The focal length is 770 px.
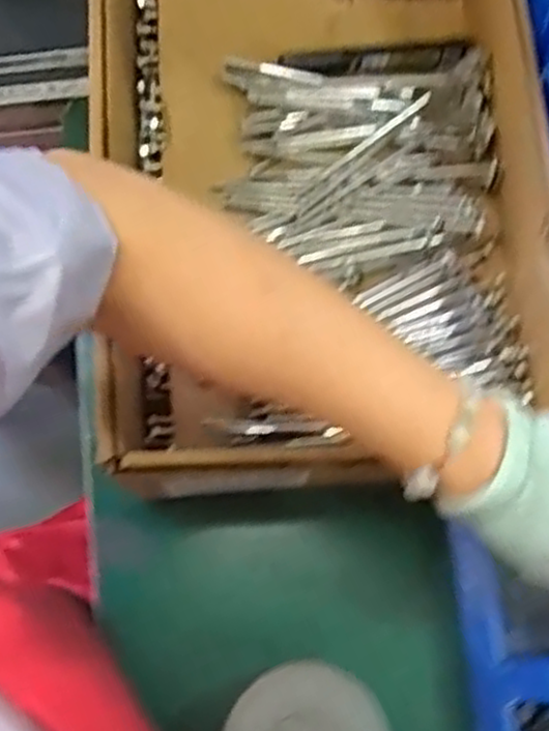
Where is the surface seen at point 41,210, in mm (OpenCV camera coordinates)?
(-82, -54, 287)

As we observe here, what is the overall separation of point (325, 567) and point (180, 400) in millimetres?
147

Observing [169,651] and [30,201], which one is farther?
[169,651]

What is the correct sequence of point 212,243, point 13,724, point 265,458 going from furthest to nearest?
1. point 265,458
2. point 212,243
3. point 13,724

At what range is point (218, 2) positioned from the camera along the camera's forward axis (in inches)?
21.55

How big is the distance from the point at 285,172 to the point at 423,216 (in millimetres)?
93

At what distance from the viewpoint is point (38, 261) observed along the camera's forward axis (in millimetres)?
280

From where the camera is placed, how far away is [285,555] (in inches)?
19.61

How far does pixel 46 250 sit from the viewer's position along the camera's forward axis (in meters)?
0.28

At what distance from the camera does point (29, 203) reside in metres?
0.28

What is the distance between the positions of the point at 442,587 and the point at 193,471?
0.626 feet

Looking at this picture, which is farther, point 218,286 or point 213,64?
point 213,64

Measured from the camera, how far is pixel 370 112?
1.709ft

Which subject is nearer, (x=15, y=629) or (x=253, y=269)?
(x=15, y=629)

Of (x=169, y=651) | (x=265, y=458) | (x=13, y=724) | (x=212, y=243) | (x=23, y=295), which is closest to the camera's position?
(x=13, y=724)

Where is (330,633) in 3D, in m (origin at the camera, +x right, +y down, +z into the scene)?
(0.038, 0.177, 0.492)

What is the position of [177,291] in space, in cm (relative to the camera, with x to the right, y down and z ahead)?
(-3.8, -2.9, 31.7)

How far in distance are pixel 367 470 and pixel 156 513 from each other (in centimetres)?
14.6

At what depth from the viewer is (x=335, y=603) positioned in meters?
0.49

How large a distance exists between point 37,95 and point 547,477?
0.46 meters

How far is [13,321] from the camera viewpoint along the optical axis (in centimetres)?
27.6

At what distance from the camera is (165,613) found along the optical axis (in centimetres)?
49.2

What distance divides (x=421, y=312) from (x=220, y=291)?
0.692 feet
